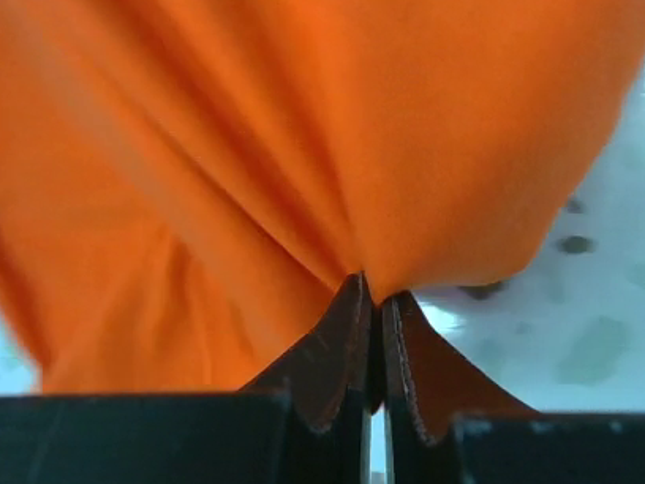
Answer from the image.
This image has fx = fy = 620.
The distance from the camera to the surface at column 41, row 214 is 0.287 m.
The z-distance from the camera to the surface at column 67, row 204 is 0.279 m.
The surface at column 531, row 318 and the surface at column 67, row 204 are 0.200 m apart.
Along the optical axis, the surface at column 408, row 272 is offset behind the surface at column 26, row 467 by 0.113 m.
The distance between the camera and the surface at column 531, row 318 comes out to 0.195 m.
